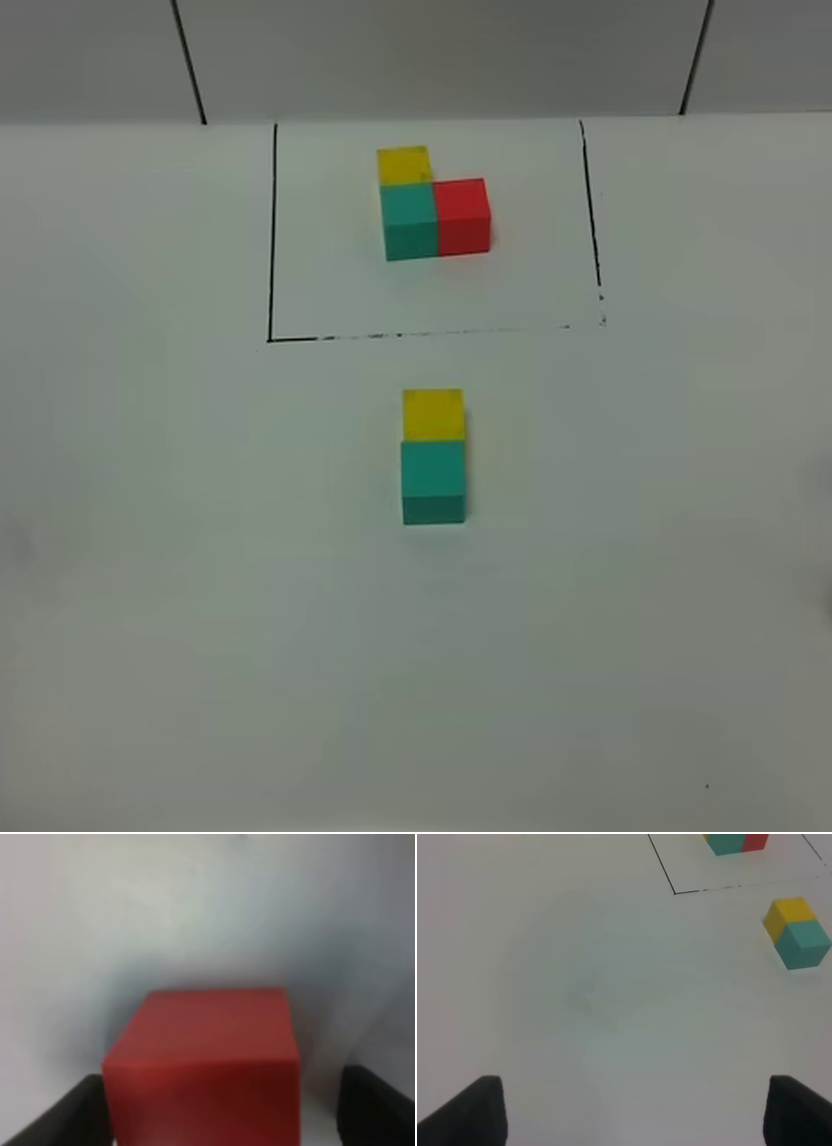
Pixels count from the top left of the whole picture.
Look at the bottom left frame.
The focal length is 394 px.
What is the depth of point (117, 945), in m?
0.11
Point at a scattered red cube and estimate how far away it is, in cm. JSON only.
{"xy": [204, 1061], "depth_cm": 7.7}
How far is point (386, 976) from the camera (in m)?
0.11
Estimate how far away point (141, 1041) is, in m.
0.09
